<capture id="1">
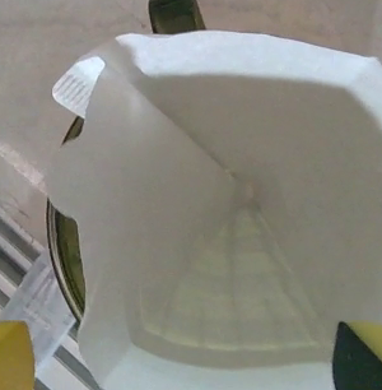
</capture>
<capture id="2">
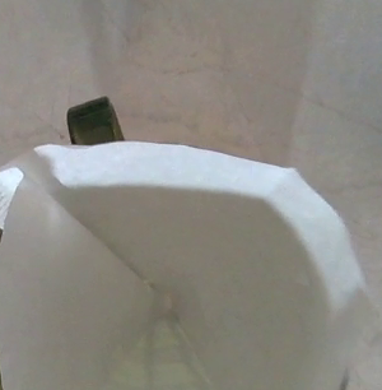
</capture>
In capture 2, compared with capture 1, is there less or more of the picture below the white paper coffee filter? less
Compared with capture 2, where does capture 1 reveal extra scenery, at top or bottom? bottom
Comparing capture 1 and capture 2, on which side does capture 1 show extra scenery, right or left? left
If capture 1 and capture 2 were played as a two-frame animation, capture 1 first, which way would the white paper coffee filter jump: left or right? left
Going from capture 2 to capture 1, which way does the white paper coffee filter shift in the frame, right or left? right
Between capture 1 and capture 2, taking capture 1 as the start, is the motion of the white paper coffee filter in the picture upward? no
